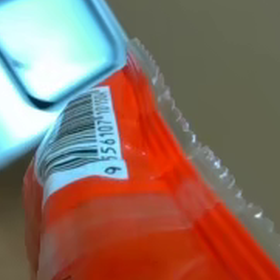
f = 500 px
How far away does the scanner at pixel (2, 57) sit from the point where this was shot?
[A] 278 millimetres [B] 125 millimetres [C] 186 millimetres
A

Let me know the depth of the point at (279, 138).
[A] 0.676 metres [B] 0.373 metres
B

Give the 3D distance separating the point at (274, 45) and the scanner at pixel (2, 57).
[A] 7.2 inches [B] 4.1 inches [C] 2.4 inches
A

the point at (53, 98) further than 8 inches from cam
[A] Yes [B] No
A

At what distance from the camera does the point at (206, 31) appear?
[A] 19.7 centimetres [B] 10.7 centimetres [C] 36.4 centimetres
C

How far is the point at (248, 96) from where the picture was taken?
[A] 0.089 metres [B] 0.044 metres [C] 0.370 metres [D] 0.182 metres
C

